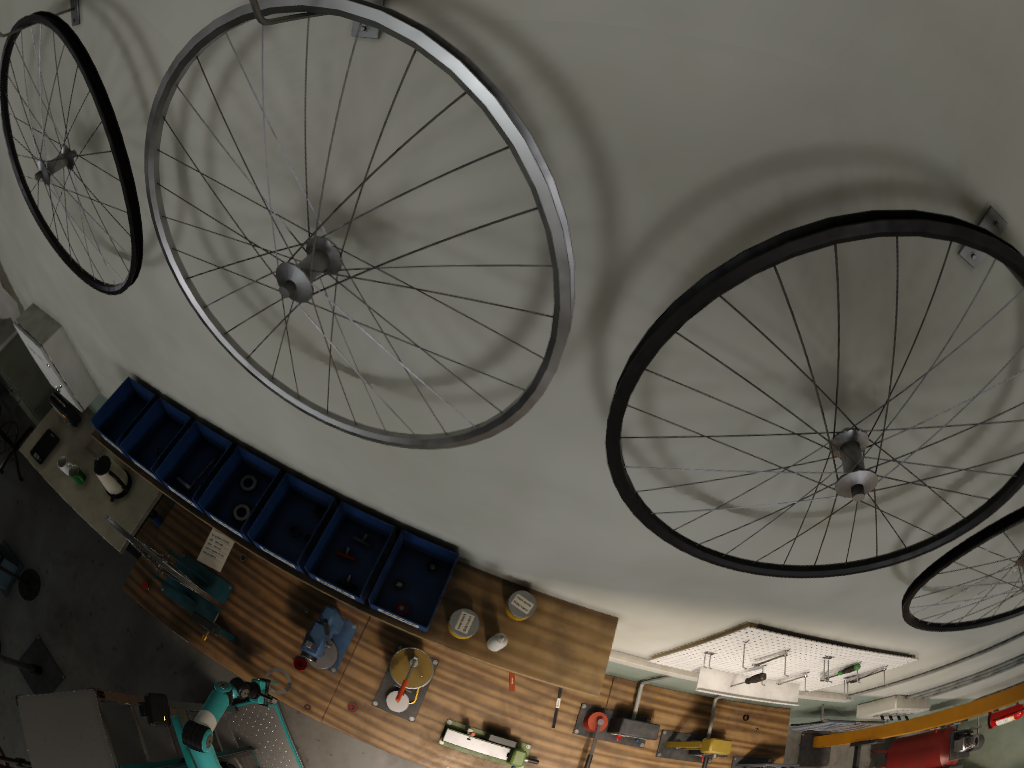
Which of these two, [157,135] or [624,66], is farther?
[157,135]

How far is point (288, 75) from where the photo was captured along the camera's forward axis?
426mm

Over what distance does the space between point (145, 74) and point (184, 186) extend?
0.214m

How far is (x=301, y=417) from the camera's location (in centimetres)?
98.3

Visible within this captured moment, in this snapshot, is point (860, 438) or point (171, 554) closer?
point (860, 438)

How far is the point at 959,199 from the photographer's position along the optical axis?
0.285m

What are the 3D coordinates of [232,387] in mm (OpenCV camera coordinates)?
(-697, 9, 1013)

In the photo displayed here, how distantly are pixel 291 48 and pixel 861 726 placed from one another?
11.907 feet

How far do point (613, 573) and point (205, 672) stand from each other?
275.3cm

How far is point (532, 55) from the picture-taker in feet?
1.178

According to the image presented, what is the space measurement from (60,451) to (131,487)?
67.2 centimetres

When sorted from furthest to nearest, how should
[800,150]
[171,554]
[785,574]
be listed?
[171,554], [785,574], [800,150]

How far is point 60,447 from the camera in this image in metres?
1.844

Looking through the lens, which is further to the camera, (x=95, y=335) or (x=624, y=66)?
(x=95, y=335)

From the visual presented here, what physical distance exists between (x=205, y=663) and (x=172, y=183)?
2.921 metres

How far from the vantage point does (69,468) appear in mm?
1759

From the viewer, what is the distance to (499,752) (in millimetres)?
1548

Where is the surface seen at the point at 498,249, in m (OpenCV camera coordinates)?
(-0.016, -0.158, 0.529)

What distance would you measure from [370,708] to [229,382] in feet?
5.055

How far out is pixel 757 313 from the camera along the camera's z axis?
1.555 feet

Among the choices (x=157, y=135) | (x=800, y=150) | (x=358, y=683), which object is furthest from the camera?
(x=358, y=683)

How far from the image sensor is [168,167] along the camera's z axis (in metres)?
0.574

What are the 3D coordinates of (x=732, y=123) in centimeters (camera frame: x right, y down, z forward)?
(20.3, -23.9, 34.6)
